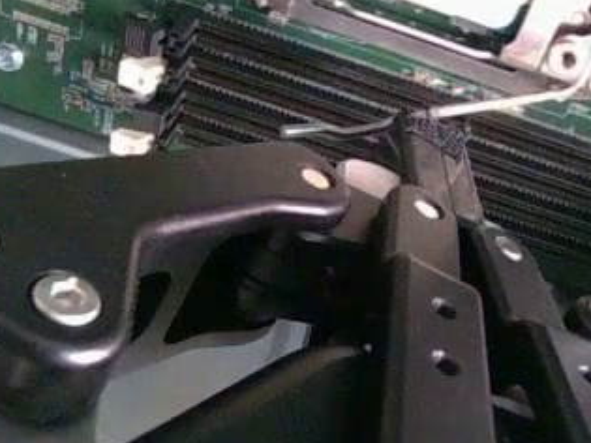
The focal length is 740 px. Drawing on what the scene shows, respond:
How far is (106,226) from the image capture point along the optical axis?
0.278 ft

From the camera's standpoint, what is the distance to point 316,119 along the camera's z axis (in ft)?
0.633

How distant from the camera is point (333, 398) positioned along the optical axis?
8.1cm

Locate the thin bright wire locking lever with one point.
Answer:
(518, 100)

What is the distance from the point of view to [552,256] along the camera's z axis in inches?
8.07

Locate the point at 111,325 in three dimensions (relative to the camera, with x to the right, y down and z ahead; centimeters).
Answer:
(-1.7, 1.0, 7.3)

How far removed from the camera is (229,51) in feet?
0.609

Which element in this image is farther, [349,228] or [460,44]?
[460,44]

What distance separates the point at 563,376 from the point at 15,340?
0.062m

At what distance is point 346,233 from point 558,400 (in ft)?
0.130

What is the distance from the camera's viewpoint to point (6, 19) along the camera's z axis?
0.647 feet

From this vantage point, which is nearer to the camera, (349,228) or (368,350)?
(368,350)

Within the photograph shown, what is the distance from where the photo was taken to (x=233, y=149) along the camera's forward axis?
110 millimetres

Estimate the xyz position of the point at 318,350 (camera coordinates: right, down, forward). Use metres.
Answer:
(0.003, 0.015, 0.089)

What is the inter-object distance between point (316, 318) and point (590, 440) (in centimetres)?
4.4

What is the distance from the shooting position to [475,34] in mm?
169

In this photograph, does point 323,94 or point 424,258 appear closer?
point 424,258

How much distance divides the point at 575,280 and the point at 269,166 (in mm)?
134
